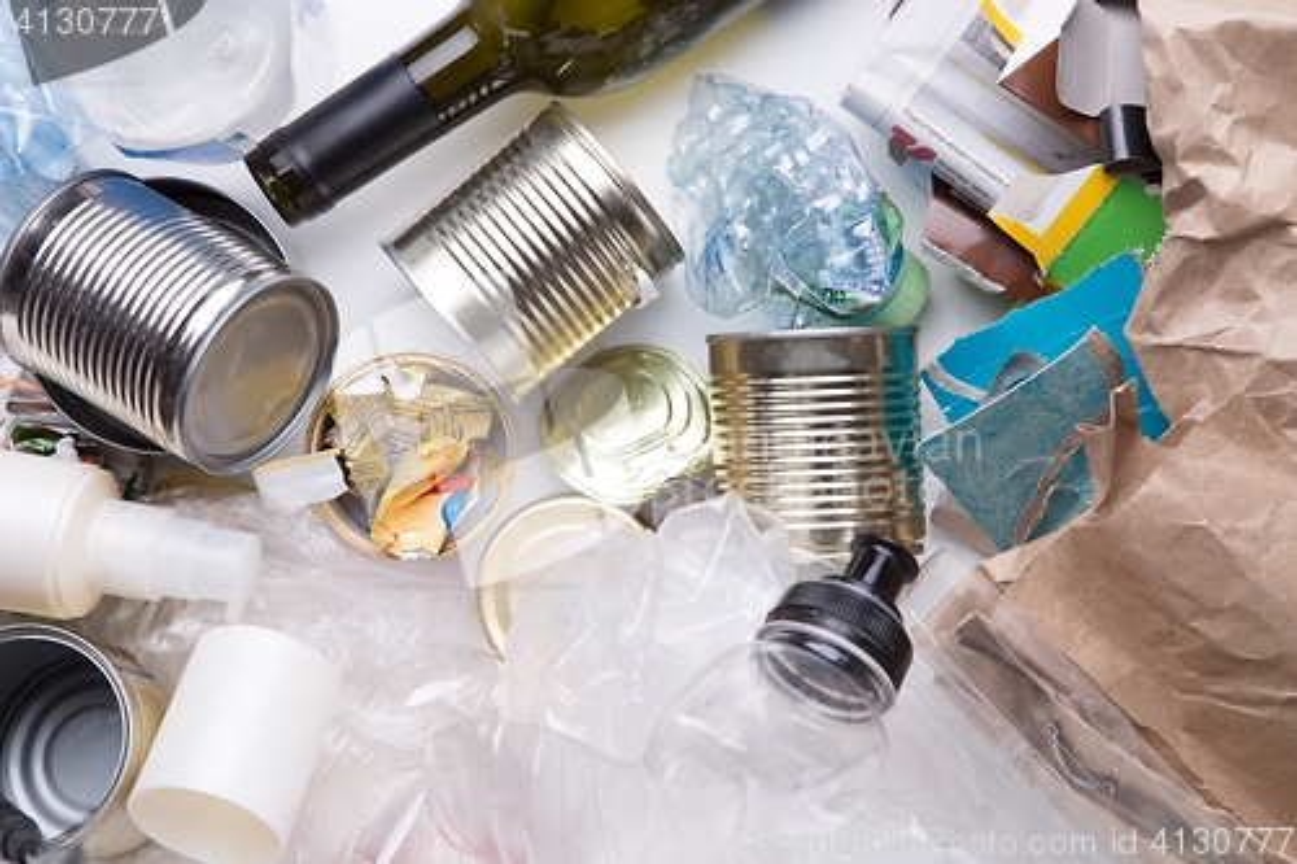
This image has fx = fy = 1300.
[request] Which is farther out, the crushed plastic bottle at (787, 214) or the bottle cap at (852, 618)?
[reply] Farther: the crushed plastic bottle
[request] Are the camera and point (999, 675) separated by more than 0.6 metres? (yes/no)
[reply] No
